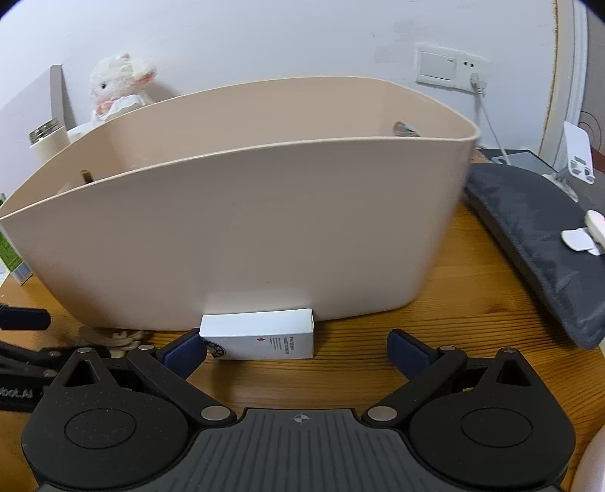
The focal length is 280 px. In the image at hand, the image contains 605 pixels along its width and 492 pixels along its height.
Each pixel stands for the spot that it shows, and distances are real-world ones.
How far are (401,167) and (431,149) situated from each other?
1.4 cm

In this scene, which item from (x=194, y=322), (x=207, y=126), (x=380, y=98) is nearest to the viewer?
(x=194, y=322)

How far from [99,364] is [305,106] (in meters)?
0.270

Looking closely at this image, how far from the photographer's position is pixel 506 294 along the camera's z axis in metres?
0.180

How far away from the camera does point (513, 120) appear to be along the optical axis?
468mm

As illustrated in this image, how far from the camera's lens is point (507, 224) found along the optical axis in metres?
0.196

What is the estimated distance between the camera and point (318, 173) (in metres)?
0.092

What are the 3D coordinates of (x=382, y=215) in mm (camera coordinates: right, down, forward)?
(33, -20, 110)

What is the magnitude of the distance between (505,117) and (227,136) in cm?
63.6

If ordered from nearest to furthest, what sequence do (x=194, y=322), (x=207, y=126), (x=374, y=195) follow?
(x=374, y=195) → (x=194, y=322) → (x=207, y=126)

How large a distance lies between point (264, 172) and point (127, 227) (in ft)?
0.202

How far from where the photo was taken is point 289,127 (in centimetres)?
26.3

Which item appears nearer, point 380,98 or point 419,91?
point 380,98

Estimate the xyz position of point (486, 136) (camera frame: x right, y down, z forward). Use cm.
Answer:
(44.1, -30.6, 50.9)

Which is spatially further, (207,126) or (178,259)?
(207,126)

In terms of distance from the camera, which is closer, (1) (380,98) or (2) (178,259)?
(2) (178,259)

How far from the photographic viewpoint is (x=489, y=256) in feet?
0.692

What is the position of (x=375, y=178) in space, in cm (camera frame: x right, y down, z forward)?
(2.7, -3.1, 9.6)

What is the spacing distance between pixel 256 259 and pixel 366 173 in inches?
2.28

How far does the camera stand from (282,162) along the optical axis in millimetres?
87

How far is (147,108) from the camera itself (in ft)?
0.758

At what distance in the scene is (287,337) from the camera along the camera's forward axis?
0.445 ft

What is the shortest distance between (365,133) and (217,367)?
244 mm
